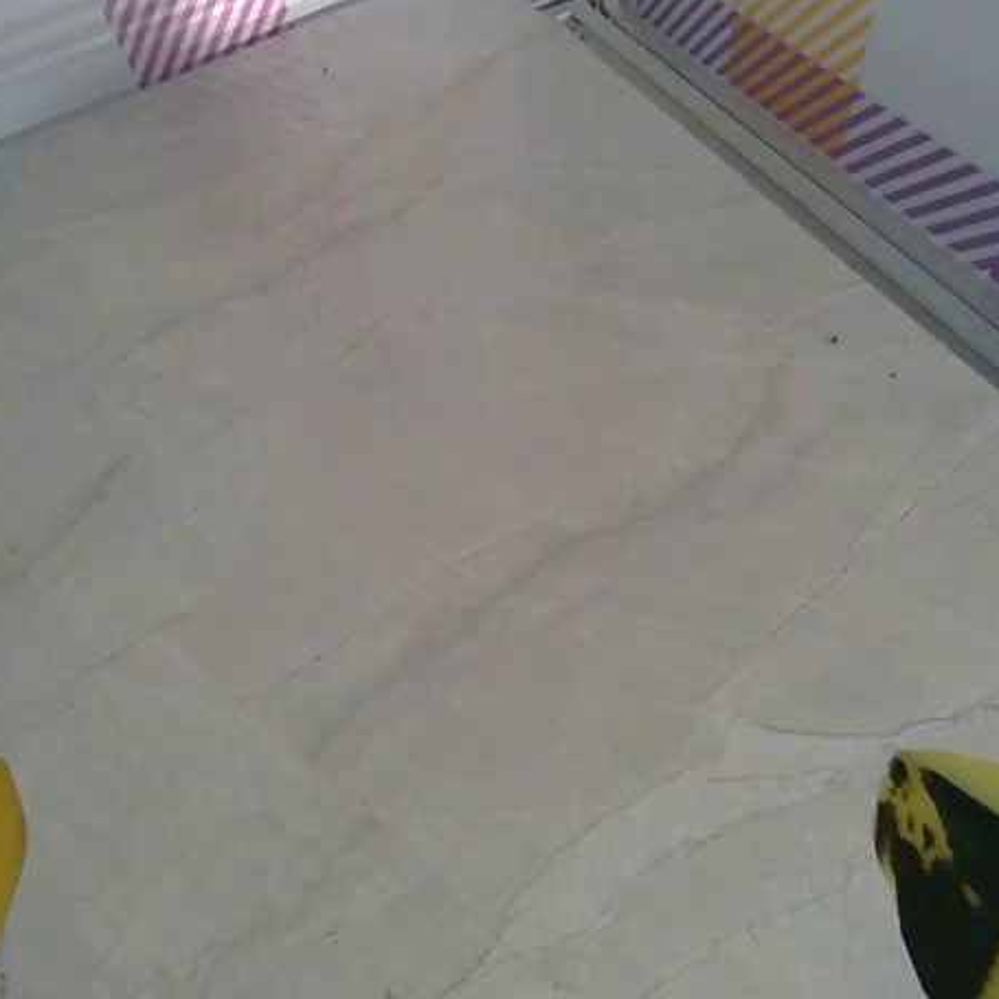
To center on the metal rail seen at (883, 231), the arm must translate right.
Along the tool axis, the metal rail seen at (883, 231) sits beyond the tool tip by two hundred fifty-seven millimetres.
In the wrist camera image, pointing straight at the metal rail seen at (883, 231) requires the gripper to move up.
